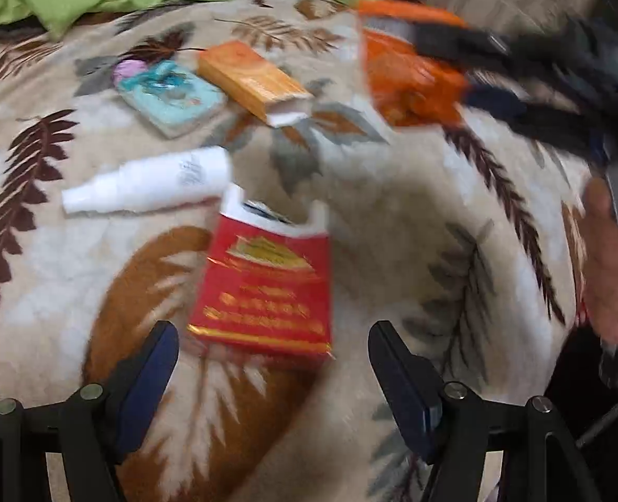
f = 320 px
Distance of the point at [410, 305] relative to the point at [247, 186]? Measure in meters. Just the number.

0.119

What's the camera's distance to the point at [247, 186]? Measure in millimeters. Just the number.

193

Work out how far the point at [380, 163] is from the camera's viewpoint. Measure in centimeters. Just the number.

23.3

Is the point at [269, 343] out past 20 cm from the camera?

no

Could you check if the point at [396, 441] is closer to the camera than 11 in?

yes

